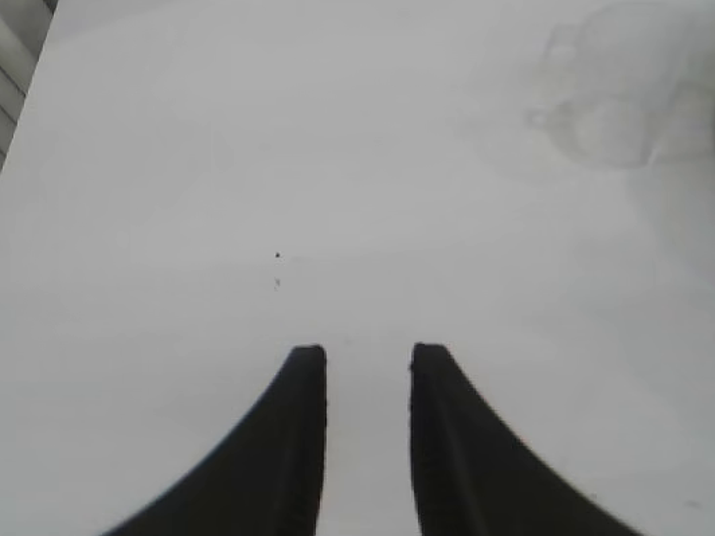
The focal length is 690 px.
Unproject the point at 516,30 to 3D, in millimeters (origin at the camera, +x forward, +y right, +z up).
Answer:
(499, 116, 174)

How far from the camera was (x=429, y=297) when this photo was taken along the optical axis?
39.6 centimetres

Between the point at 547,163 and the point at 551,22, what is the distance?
0.132m

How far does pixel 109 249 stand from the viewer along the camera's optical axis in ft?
1.487

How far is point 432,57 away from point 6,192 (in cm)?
31.9

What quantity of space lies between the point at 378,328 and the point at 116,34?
13.84 inches

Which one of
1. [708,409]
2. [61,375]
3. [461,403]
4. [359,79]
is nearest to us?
[461,403]

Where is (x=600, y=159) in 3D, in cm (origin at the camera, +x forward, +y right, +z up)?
(43.1, 15.2, 6.8)

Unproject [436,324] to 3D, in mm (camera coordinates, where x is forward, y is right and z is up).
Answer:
(386, 44, -31)

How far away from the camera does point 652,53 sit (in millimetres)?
470

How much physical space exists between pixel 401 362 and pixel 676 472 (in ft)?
0.466

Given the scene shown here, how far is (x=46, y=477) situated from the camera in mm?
379

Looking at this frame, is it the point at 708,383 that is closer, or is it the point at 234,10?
the point at 708,383

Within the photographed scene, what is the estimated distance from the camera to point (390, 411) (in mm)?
365

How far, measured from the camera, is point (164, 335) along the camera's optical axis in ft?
1.354

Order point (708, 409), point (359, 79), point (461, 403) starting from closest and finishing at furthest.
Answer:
point (461, 403), point (708, 409), point (359, 79)

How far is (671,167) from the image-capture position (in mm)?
420

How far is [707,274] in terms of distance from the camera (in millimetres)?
380

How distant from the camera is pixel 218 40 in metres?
0.540

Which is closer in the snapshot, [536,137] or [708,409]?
[708,409]

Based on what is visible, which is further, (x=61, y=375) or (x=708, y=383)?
(x=61, y=375)

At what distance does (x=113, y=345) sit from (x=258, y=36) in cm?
26.4

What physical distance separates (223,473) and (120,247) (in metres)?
0.397
